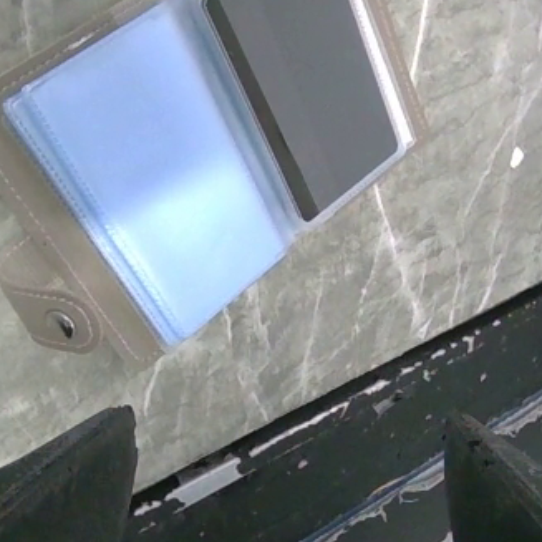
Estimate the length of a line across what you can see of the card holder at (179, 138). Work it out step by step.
Actual size ≈ 9.8 cm
Edges: (115, 8), (273, 265)
Size in the image = sqrt((273 - 115)^2 + (265 - 8)^2) = 302 px
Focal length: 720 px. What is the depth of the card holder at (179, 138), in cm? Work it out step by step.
Distance = focal length * actual size / size in the image = 720 * 9.8 / 302 = 23.4 cm
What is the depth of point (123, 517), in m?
0.141
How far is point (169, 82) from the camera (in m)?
0.223
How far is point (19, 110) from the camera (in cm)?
19.7
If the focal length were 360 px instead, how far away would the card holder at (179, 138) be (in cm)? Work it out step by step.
Distance = focal length * actual size / size in the image = 360 * 9.8 / 302 = 11.7 cm
